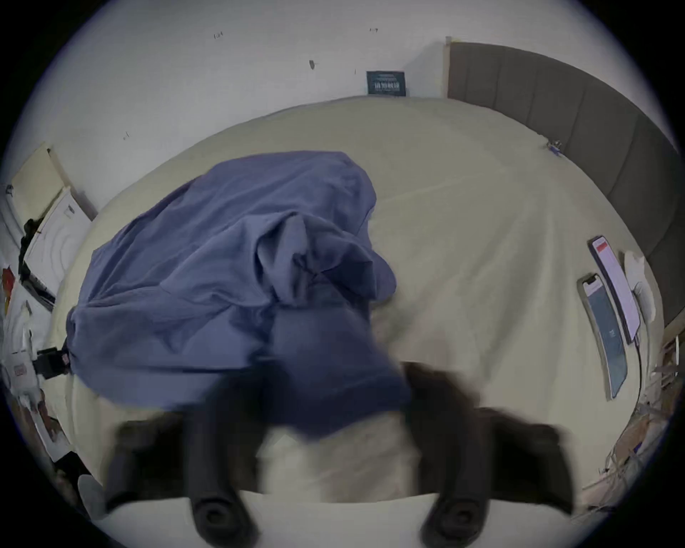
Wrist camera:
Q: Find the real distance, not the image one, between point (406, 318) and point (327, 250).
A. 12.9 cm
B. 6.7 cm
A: B.
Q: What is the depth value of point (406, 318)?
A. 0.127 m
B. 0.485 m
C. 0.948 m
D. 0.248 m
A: A.
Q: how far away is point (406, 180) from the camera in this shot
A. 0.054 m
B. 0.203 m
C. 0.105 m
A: B.
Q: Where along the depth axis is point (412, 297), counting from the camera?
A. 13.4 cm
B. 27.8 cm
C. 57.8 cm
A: A.
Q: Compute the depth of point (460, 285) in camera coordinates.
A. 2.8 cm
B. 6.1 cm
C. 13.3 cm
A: C.
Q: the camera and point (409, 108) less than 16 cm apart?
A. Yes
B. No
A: B.
